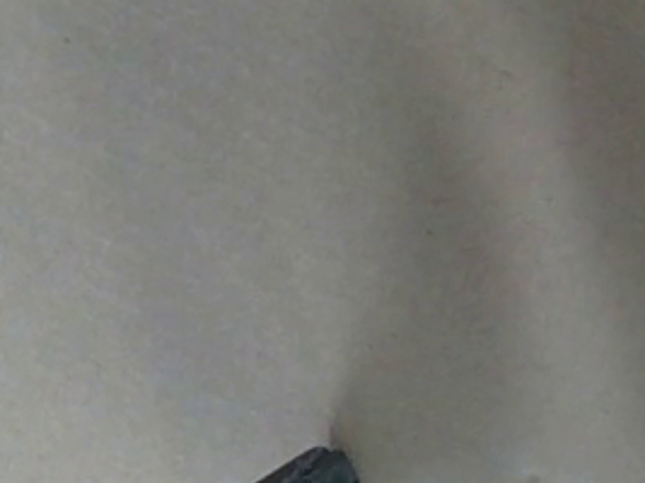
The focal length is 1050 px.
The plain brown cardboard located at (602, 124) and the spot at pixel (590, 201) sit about 1.1cm from each other.
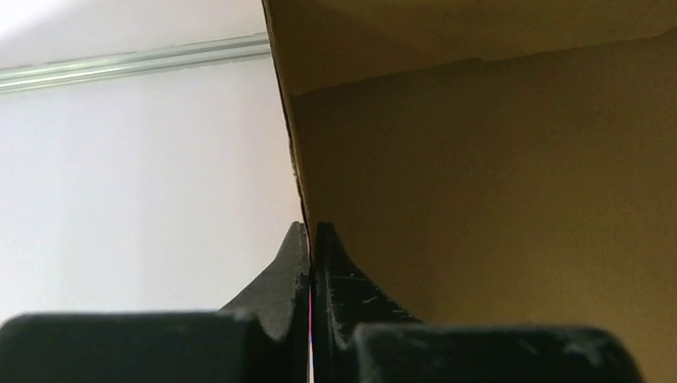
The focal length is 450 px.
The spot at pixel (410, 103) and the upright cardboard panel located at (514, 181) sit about 5.3cm from each other.
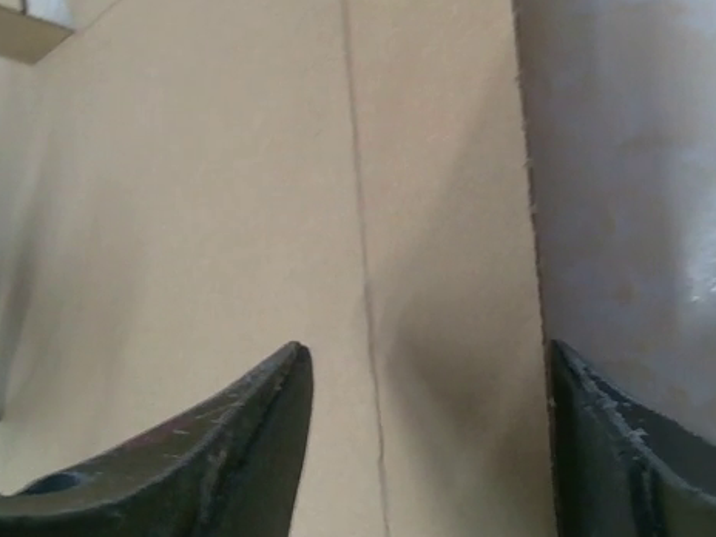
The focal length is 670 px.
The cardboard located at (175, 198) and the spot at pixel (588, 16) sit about 16.6cm from each other.
